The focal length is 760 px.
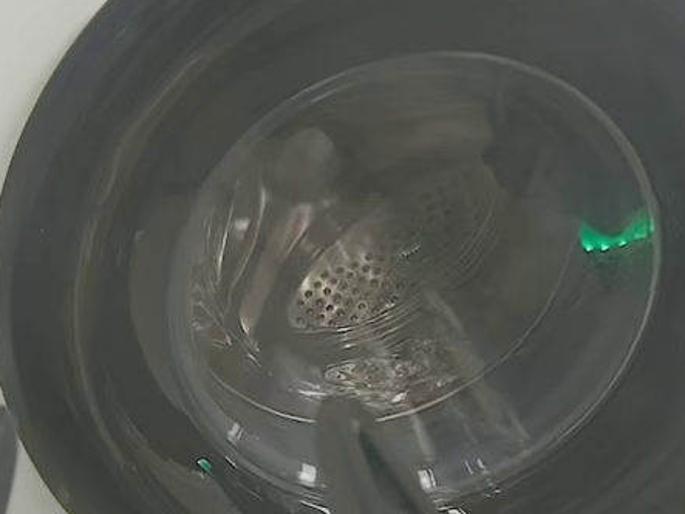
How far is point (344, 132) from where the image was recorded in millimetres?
458

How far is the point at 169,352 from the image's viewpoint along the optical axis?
464 millimetres

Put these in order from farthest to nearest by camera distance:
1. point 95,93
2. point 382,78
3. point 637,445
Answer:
point 637,445
point 382,78
point 95,93

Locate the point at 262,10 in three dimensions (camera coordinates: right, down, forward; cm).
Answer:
(-3.9, -11.7, 37.6)

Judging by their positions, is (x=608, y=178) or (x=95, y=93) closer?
(x=95, y=93)

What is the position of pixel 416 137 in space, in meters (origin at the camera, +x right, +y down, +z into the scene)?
(0.041, -0.068, 0.471)

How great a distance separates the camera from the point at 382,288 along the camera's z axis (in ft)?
1.720

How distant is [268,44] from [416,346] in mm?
245

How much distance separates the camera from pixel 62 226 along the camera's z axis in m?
0.385

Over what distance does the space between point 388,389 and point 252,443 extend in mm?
107

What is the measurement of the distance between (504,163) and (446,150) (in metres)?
0.036

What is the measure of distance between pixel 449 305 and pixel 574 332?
8.1 centimetres

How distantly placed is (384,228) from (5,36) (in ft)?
0.832

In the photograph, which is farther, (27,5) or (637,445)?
(637,445)

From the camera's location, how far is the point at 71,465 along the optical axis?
17.17 inches

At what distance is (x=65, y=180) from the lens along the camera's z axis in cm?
37.7

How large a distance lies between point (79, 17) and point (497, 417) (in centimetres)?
38.7

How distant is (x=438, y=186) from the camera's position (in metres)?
0.495

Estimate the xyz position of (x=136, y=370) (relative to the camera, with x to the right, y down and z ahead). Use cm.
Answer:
(-12.3, 6.9, 44.5)

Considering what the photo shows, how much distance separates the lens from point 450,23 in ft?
1.361

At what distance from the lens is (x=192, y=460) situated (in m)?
0.474

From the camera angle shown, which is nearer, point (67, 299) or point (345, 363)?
point (67, 299)

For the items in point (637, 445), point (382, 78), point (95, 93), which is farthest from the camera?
point (637, 445)
